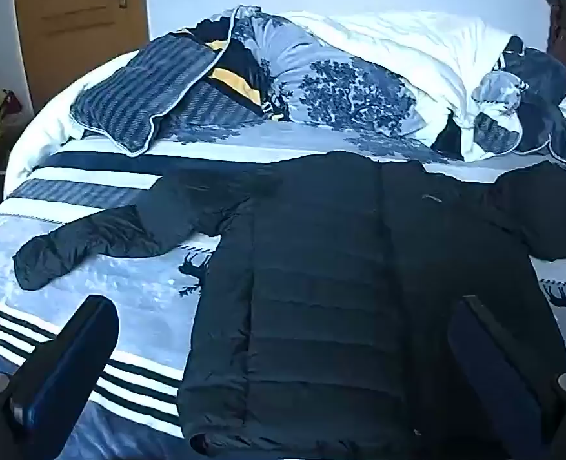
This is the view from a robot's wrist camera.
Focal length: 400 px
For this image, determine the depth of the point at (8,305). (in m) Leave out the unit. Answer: 0.530
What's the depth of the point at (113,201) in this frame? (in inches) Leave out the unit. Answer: 31.6
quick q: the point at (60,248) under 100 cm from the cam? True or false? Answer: True
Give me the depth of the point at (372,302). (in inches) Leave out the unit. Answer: 20.3
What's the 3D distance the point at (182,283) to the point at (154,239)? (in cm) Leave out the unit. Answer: 10.8
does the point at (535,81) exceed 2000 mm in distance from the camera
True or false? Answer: False
